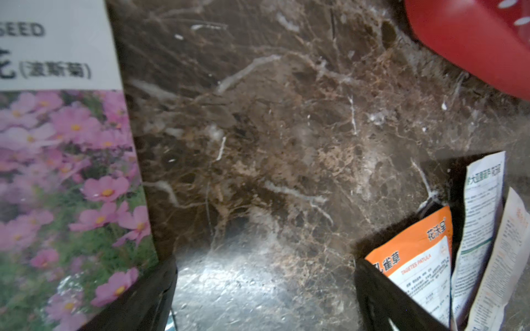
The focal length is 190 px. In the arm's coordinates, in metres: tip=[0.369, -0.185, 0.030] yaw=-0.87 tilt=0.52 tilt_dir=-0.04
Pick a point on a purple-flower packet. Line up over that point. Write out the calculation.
Purple-flower packet: pixel (66, 171)
Going straight down, the gripper lands at: (251, 251)
Gap right in the image ~ -0.078 m
Gap up in the image ~ 0.052 m
Image right, in the arm's axes = (cos(yaw), sin(yaw)) = (cos(-0.87), sin(-0.87)) = (0.645, -0.764)
Image up, in the arm's axes = (-sin(yaw), cos(yaw)) = (0.764, 0.645)
Move = gap right * image right + gap up * image up = -0.078 * (0.645, -0.764) + 0.052 * (0.764, 0.645) = (-0.011, 0.093) m
New position = tip + move = (0.369, -0.185) + (-0.011, 0.093) = (0.358, -0.092) m
Length of the move = sqrt((-0.011)**2 + 0.093**2) = 0.094 m
Lined up before moving (within 0.02 m)? 0.094 >= 0.02, so no
